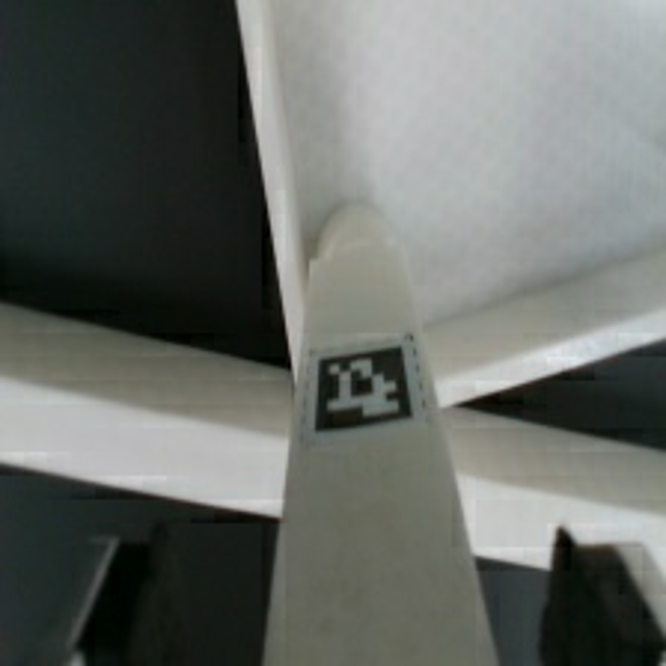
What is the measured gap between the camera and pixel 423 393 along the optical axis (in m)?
0.10

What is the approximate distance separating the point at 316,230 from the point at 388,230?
1.07 inches

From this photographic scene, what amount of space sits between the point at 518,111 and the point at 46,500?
0.22m

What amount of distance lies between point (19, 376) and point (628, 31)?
223mm

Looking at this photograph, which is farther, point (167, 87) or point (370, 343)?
point (167, 87)

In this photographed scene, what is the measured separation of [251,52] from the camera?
0.456ft

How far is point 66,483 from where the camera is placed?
207mm

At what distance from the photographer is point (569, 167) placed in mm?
176

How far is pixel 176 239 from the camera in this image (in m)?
0.18

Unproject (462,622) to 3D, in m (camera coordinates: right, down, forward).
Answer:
(0.018, 0.024, 0.069)

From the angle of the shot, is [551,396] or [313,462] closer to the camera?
[313,462]

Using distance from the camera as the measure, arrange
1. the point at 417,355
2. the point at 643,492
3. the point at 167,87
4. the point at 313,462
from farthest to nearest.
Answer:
the point at 643,492, the point at 167,87, the point at 417,355, the point at 313,462

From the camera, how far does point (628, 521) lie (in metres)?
0.18

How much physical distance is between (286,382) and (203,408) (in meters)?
0.03

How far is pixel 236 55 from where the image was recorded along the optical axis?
0.17 meters

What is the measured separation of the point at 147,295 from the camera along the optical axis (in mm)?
187

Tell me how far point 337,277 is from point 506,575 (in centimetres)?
13.8

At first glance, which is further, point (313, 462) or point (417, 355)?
point (417, 355)

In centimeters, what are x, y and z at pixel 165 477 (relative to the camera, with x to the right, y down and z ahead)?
(-6.3, 3.1, 17.1)

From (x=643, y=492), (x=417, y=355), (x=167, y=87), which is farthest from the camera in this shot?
(x=643, y=492)

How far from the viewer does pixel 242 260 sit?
0.18 metres

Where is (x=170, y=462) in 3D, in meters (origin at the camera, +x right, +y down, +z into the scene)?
(-0.060, 0.027, 0.170)

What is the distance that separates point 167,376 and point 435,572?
0.432 feet
